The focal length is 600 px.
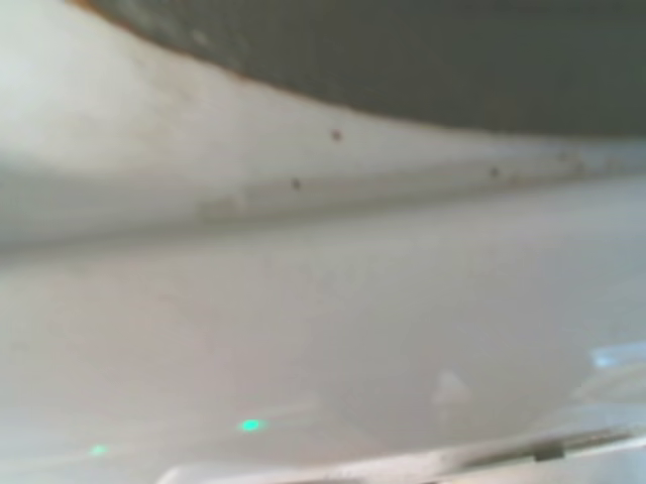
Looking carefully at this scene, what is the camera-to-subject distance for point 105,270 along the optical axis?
0.067 m

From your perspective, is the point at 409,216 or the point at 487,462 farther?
the point at 487,462

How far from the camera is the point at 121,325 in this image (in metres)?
0.067

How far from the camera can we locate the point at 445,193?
7.5cm

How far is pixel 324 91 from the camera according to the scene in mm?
78

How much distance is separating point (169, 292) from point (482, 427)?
46 mm

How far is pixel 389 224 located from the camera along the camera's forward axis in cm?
7.0

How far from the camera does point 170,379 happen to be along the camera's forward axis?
68 millimetres

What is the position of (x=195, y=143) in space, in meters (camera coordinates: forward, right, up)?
(0.078, -0.017, 0.013)

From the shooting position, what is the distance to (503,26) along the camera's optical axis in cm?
7.6

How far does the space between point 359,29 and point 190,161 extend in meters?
0.027

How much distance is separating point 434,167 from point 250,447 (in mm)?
43

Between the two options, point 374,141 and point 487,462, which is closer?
point 374,141

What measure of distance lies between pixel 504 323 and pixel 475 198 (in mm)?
15

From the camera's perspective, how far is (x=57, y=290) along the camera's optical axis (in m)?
0.066

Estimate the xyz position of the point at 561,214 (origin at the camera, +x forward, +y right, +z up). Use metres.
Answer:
(0.072, 0.027, 0.004)

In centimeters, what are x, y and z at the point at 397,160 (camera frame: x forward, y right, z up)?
(7.9, 0.9, 1.1)

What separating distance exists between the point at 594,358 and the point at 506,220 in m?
0.020

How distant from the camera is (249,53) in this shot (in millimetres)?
77
